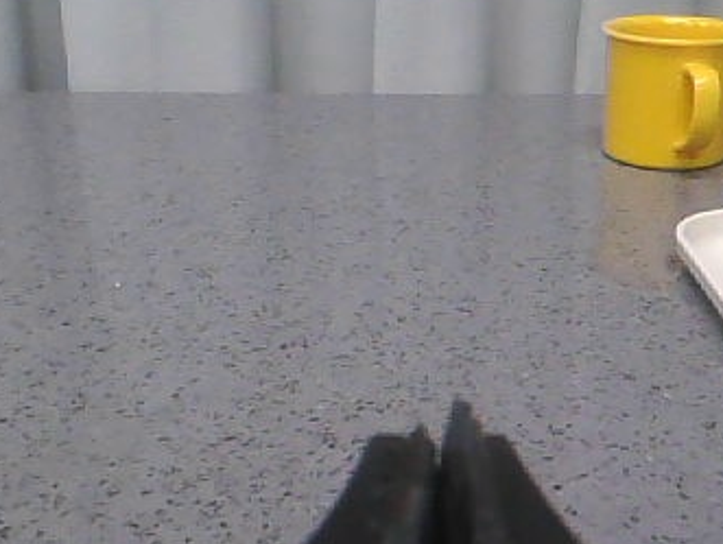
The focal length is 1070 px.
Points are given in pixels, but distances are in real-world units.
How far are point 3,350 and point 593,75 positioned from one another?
462 millimetres

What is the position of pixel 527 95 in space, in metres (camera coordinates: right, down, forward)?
(0.111, -0.118, 0.710)

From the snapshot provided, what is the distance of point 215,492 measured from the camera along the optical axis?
0.933 feet

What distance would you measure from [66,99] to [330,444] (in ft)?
1.546

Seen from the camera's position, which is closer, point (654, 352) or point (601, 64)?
point (654, 352)

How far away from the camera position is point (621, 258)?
43.0cm

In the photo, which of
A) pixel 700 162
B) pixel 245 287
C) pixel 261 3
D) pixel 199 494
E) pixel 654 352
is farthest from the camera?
pixel 261 3

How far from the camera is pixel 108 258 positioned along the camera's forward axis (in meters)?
0.443

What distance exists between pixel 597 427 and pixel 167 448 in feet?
0.403

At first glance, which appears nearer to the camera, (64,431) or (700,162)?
(64,431)

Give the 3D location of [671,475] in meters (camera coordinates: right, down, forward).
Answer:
(0.083, 0.055, 0.284)

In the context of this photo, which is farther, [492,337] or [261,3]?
[261,3]

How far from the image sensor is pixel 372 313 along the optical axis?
0.386m

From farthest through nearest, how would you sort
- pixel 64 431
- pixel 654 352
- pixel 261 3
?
pixel 261 3, pixel 654 352, pixel 64 431

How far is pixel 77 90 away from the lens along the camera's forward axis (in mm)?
722

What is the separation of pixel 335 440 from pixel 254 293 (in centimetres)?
11.2

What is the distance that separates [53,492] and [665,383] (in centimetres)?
18.2

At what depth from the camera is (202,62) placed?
0.706 m

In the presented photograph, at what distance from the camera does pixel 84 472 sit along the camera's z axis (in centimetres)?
29.6

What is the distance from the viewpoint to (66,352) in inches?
14.30

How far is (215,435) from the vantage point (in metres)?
0.311

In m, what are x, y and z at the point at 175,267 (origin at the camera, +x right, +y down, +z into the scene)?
(-0.074, -0.002, 0.434)

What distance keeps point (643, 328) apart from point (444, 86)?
0.371 meters
